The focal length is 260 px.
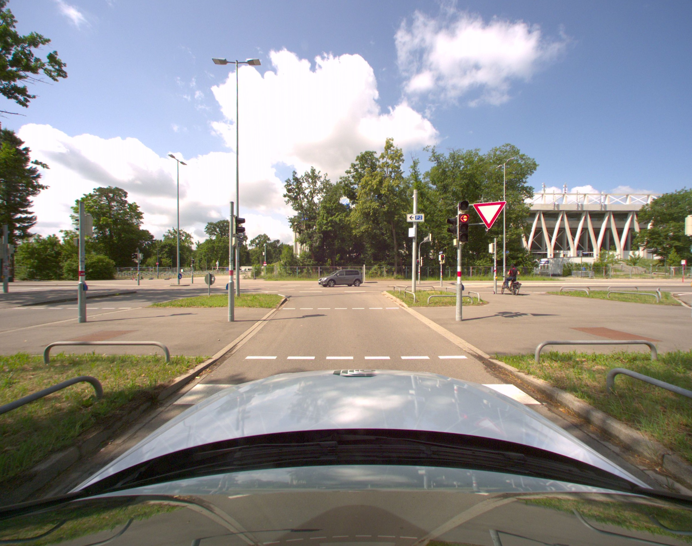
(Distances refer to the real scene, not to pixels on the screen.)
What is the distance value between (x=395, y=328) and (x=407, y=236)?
38113 millimetres

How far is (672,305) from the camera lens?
10637 mm

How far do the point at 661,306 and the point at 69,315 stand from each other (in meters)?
22.1

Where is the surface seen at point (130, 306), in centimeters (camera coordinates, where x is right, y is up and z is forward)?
(-934, -145, 1099)

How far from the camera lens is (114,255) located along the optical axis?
64104 mm

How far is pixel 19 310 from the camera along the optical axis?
9.81 metres

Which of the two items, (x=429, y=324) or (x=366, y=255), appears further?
(x=366, y=255)

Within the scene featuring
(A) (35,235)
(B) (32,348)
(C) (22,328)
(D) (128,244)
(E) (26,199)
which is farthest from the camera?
(D) (128,244)

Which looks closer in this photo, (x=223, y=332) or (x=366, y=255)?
(x=223, y=332)

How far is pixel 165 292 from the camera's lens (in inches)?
687

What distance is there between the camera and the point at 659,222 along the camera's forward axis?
60.3 m

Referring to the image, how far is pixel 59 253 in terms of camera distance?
40.2 meters

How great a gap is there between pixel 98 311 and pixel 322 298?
351 inches

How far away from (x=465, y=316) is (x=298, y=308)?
241 inches

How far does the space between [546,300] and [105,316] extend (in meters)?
17.3

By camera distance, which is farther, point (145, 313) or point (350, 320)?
point (145, 313)

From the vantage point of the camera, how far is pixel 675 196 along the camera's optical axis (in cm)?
5683

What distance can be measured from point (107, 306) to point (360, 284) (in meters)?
18.0

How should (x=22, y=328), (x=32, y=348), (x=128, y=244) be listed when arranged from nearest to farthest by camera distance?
(x=32, y=348), (x=22, y=328), (x=128, y=244)

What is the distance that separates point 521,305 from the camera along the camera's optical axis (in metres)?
10.3

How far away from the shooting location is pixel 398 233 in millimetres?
42971

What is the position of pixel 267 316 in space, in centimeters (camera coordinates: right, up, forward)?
(-276, -148, 858)

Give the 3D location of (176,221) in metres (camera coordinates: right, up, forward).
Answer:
(-16.92, 4.83, 25.15)
